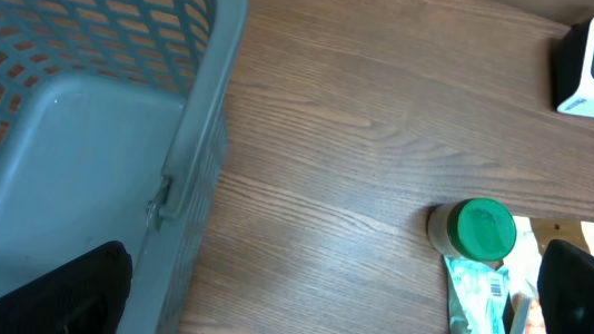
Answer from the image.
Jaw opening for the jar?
60 mm
